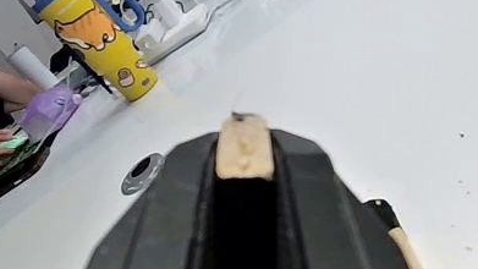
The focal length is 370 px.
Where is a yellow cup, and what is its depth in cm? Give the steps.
Location: (77, 20)
Edge pixels: (83, 54), (117, 24)
Size in pixels = sqrt((117 - 83)^2 + (54 - 24)^2) = 45 px
Physical size ≈ 7.3 cm
Depth = focal length * physical size / size in pixels = 370 * 7.3 / 45 = 60.0 cm
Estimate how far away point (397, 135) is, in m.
0.236
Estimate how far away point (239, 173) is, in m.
0.078
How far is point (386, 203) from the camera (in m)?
0.198
